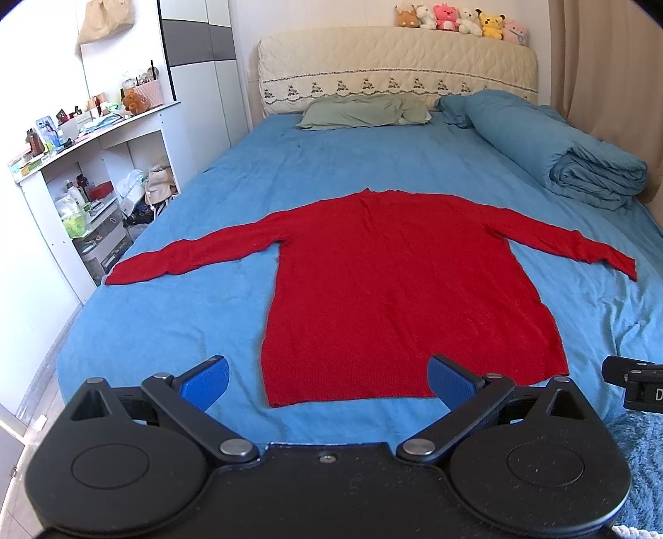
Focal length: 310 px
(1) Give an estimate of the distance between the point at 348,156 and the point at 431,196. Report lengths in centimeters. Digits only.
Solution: 40.9
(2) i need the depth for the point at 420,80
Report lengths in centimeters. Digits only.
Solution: 144.9
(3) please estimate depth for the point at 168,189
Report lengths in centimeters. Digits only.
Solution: 112.3
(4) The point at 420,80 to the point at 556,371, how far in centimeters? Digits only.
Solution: 177.5
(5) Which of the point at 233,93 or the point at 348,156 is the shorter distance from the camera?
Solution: point at 348,156
